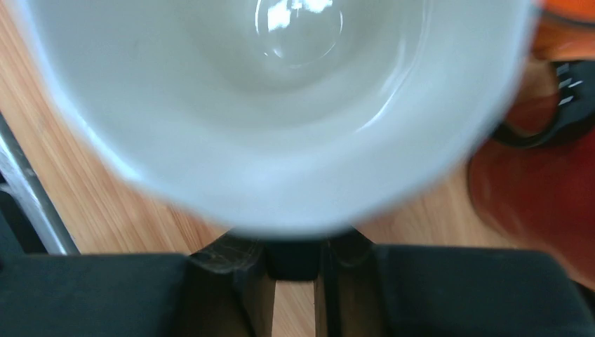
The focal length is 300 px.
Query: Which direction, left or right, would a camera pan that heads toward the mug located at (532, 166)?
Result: right
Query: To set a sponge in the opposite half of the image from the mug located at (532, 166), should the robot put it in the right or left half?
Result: left
